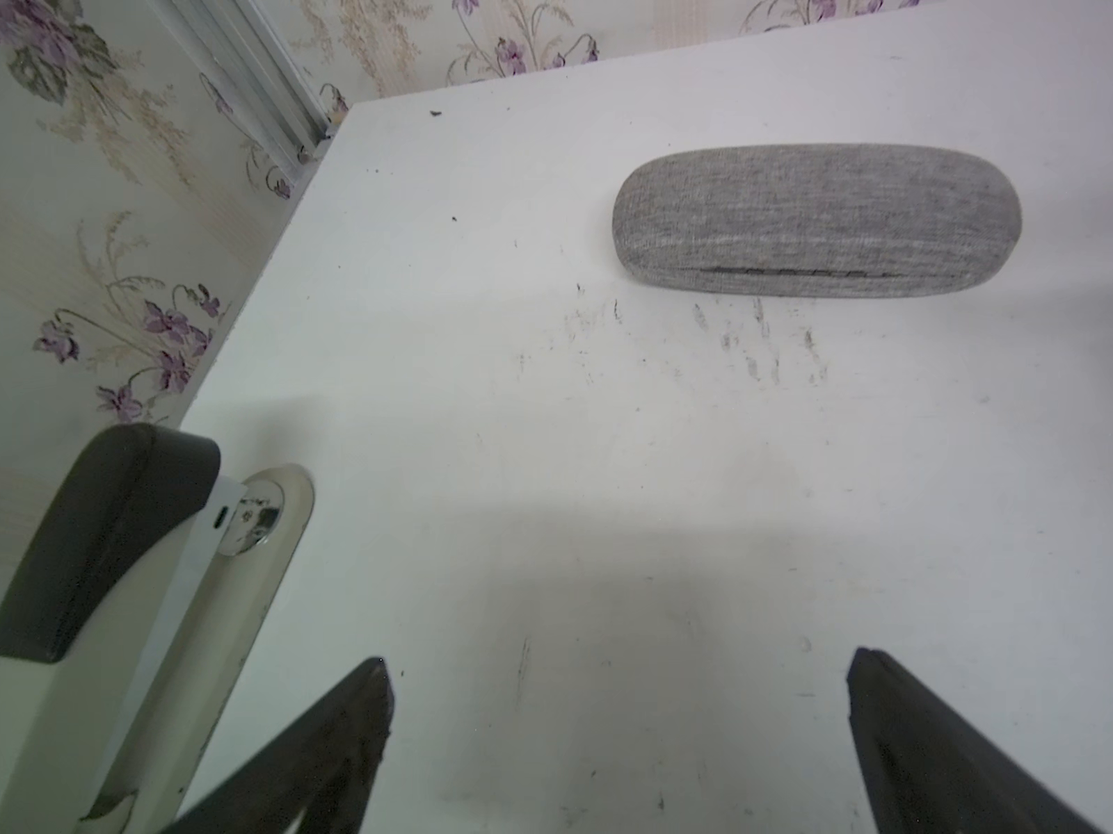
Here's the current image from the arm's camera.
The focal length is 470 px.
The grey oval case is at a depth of seven inches.
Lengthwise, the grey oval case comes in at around six inches.
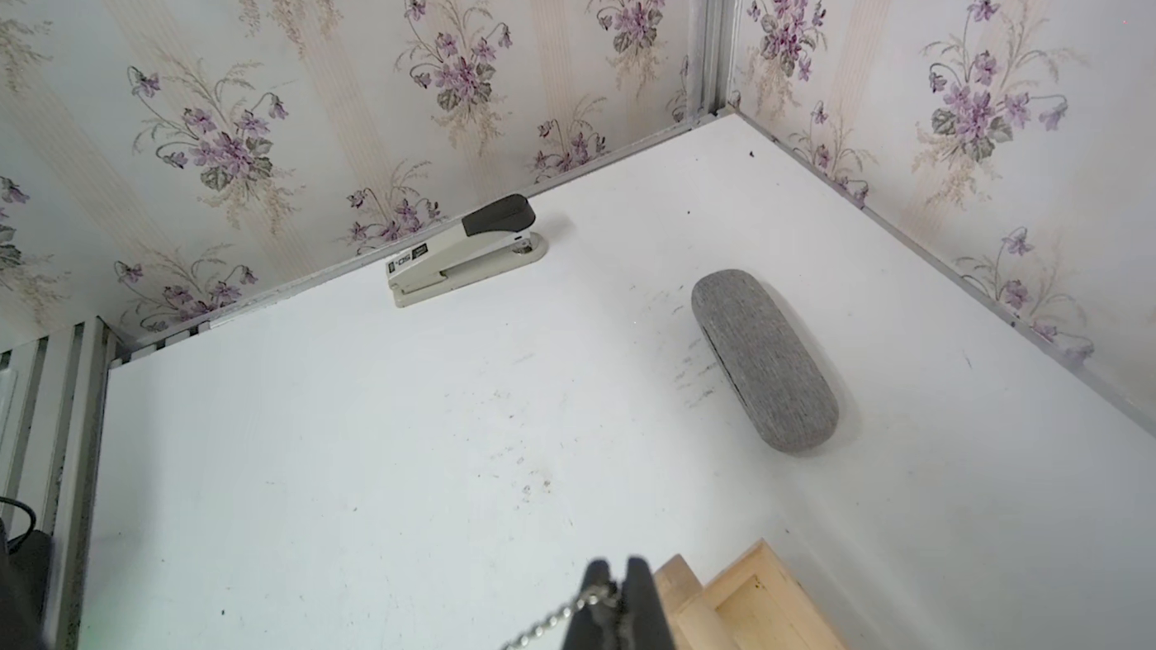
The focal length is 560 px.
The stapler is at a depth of twenty-one inches.
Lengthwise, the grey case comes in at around six inches.
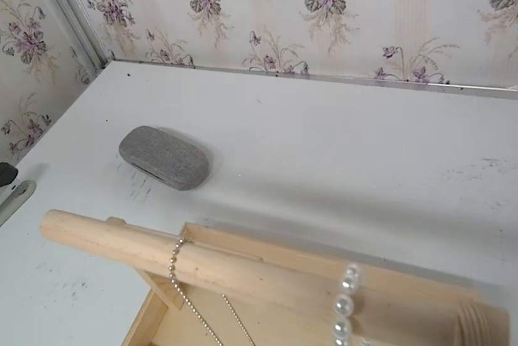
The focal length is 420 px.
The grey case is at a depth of twenty-four inches.
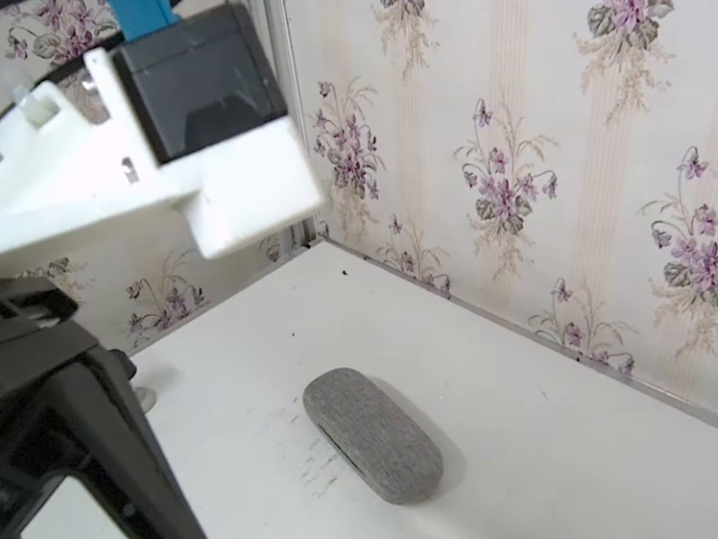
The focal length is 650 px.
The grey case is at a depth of twenty-one inches.
